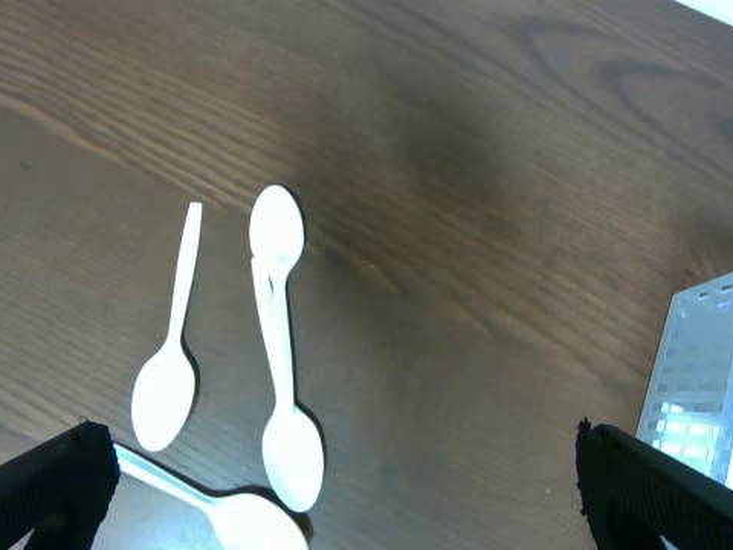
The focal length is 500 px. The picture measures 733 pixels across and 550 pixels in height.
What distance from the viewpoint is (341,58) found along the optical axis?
398mm

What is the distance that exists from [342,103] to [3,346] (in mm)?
297

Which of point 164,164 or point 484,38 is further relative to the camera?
point 484,38

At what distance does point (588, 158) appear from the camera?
0.405 m

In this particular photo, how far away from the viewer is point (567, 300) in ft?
1.227

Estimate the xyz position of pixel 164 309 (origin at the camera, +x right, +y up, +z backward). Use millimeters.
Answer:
(-139, -24, -334)

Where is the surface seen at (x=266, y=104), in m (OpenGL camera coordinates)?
(-0.078, 0.132, -0.380)

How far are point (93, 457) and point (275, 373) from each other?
0.249 meters

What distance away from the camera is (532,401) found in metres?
0.353

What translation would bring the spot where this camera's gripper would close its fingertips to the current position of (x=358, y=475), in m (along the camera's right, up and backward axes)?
(0.000, -0.098, -0.231)

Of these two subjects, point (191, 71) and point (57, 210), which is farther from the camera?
point (191, 71)

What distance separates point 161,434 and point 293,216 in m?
0.171

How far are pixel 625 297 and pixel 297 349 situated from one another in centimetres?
24.8

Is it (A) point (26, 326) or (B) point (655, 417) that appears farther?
(B) point (655, 417)

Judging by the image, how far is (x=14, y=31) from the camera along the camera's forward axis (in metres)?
0.368

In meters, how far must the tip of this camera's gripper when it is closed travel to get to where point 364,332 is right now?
0.254

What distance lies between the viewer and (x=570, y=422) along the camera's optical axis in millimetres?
353

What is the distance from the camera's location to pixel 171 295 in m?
0.337

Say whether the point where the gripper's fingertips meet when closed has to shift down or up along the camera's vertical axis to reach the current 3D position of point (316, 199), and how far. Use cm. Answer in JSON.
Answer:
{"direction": "up", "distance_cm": 9.0}

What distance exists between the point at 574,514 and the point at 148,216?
35.9 centimetres

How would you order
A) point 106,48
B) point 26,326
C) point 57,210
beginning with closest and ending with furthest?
point 26,326 → point 57,210 → point 106,48

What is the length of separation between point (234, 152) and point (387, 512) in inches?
10.83

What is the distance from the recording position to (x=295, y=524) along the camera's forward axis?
1.017 ft

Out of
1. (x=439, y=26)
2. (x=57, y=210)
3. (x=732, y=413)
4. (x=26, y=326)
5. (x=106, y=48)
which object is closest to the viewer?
(x=732, y=413)

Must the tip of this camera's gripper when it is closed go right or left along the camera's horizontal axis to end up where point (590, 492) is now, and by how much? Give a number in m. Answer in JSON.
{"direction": "right", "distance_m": 0.047}

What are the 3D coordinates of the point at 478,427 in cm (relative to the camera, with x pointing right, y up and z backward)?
(7.6, -10.4, -34.4)

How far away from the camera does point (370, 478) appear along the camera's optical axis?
32.7cm
